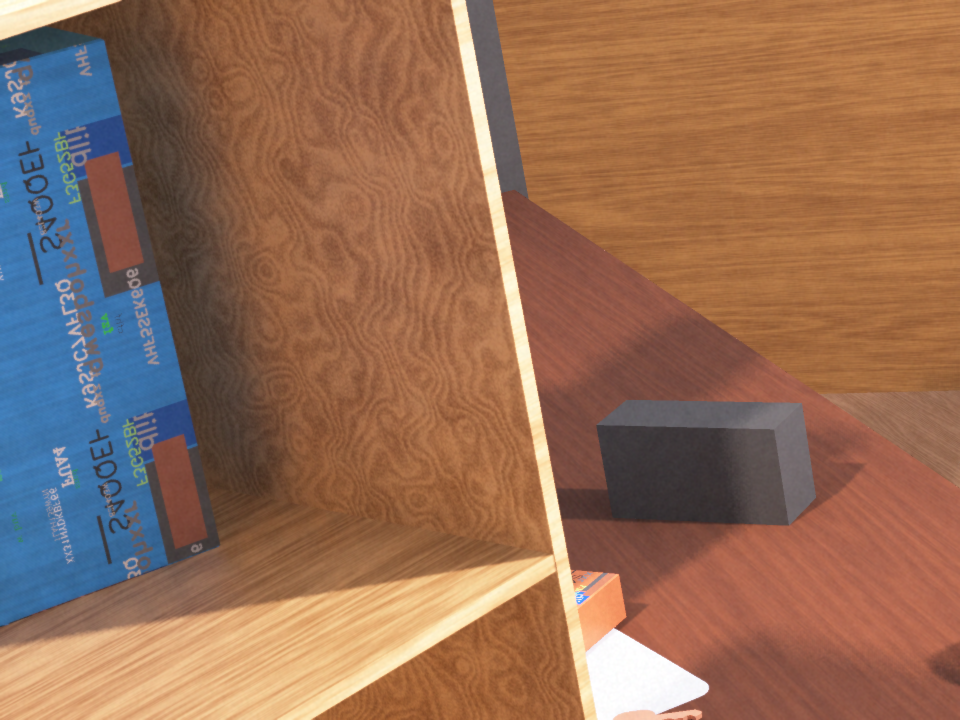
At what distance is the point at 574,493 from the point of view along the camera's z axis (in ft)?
5.261

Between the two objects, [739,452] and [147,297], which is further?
[739,452]

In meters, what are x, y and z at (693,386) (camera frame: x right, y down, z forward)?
(0.148, 0.018, 1.754)

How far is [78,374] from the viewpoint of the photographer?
0.907 metres

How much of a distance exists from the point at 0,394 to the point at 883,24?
3.424 metres

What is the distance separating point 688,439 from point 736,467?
0.033m

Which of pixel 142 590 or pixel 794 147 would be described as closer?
pixel 142 590

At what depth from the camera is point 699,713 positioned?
1276 mm

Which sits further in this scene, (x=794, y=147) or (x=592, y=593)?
(x=794, y=147)

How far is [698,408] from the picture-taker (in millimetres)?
1530

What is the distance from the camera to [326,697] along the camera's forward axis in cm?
81.1

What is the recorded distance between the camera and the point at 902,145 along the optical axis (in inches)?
166.47

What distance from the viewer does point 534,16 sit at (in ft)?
14.484

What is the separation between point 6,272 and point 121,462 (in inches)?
3.31

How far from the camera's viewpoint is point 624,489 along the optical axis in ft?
5.058

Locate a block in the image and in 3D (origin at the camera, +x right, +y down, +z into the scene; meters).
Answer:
(707, 461), at (0.135, 0.060, 1.504)

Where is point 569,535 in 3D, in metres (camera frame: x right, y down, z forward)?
(0.054, 0.107, 1.539)

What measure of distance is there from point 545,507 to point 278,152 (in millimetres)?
161
